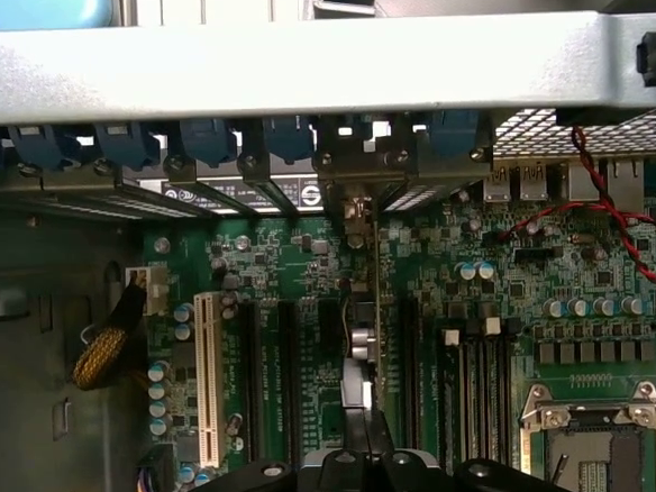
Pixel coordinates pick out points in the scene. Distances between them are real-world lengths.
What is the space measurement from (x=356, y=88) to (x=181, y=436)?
210mm

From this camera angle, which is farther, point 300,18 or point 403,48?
point 300,18

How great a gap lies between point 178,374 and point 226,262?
0.063m

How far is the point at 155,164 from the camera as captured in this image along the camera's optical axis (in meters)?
0.118

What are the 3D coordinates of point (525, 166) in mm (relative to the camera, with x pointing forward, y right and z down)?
(212, 95, -38)

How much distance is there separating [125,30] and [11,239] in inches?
4.07

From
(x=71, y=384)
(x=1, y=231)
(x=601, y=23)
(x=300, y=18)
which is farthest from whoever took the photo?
(x=300, y=18)

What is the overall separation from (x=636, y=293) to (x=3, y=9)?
341mm

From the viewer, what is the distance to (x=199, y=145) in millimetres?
109

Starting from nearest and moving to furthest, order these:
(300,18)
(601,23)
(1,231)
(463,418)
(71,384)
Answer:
(601,23)
(1,231)
(71,384)
(463,418)
(300,18)

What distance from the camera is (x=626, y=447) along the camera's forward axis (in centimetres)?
22.3

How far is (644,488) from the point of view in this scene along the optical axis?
0.223 meters

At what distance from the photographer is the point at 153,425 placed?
21.8 centimetres

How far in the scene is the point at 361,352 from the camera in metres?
0.167

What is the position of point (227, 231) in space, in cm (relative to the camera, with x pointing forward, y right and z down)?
(22.9, -5.2, -0.7)

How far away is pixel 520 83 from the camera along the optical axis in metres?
0.078

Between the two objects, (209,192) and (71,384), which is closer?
(209,192)

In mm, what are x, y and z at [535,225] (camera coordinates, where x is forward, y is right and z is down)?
(218, 103, -10)

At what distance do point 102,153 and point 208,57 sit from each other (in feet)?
0.191

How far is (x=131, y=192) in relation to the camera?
0.137 meters

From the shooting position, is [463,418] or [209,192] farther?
[463,418]

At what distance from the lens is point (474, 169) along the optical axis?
12.1cm

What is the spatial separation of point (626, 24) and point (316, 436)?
0.211 m
